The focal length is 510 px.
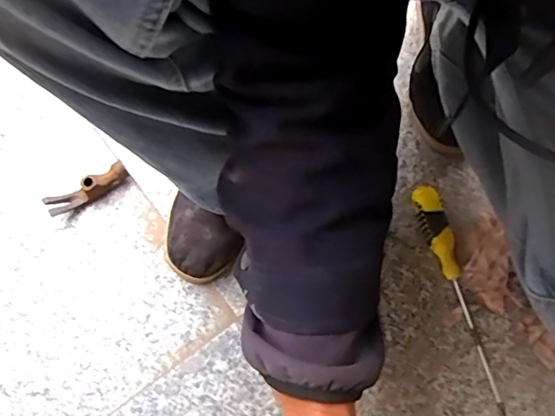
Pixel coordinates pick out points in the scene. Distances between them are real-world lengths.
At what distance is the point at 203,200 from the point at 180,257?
0.091 m

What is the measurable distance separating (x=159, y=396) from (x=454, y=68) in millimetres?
462

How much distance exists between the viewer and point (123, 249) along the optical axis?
0.586 m

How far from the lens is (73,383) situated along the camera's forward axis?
525 millimetres

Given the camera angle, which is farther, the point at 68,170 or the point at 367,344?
the point at 68,170

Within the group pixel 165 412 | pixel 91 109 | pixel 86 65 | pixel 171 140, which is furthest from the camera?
pixel 165 412

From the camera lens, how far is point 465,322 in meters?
0.563

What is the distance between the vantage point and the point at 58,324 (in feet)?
1.801

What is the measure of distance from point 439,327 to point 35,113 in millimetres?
558

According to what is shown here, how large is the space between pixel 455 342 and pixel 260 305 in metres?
0.313

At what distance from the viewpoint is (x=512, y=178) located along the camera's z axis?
0.468 meters

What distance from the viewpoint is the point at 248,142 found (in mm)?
313

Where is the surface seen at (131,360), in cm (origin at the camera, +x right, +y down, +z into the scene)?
(-15.9, 16.7, 53.9)

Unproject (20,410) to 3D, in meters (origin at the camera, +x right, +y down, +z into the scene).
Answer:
(-0.272, 0.214, 0.512)

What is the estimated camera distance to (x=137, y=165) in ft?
1.996

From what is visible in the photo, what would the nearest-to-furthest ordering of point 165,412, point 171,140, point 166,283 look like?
point 171,140
point 165,412
point 166,283

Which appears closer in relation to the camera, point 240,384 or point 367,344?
point 367,344

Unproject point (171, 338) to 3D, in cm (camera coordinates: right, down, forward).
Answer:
(-11.8, 14.4, 55.0)

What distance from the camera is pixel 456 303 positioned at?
0.570 metres

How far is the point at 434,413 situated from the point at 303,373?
11.32 inches

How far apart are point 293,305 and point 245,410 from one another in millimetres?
259

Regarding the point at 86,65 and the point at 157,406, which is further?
the point at 157,406

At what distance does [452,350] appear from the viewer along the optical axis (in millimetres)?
555
